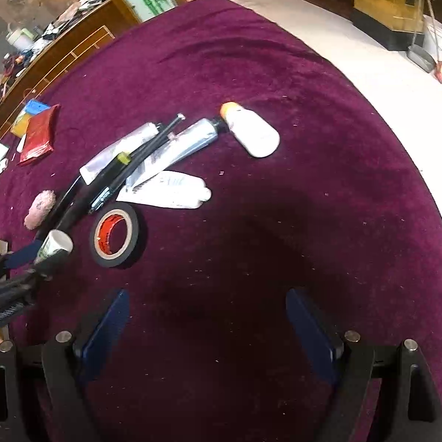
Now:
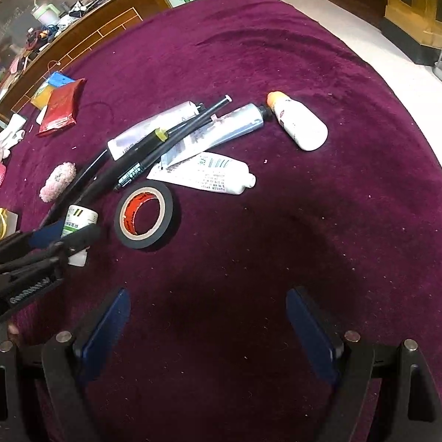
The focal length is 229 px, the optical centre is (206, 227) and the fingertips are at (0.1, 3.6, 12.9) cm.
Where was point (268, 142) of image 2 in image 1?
[223, 154]
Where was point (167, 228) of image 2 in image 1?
[135, 245]
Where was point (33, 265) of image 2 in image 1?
[10, 290]
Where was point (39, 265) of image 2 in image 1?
[14, 291]
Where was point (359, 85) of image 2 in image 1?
[313, 82]
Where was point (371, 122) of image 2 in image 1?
[326, 118]
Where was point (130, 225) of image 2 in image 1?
[105, 245]
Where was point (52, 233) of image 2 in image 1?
[26, 258]
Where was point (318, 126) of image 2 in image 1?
[269, 133]
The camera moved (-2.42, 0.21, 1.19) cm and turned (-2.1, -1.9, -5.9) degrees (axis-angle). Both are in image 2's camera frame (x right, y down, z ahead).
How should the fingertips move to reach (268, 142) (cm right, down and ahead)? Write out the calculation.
Match in image 1: (223, 154)
Lens distortion: too large to triangulate
Depth by eye ≈ 18.2 cm
Right of the camera ≈ 5.2 cm
Down from the camera ≈ -7.3 cm
Offset = (right, down, depth) - fingertips = (5.2, -7.3, 18.2) - (0.1, 3.6, 12.9) = (5.1, -10.9, 5.3) cm
Would the fingertips close on that exact spot? no
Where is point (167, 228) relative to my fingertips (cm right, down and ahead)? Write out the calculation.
Match in image 1: (135, 245)
Lens distortion: too large to triangulate
Depth by eye ≈ 17.4 cm
Right of the camera = (x - centre x) * depth / focal length = (167 - 206) * 17.4 / 229 = -3.0 cm
Down from the camera = (y - centre y) * depth / focal length = (228 - 227) * 17.4 / 229 = 0.1 cm
Offset = (right, down, depth) - fingertips = (-3.0, 0.1, 17.4) - (0.1, 3.6, 12.9) = (-3.1, -3.5, 4.5) cm
Would the fingertips close on that exact spot? no
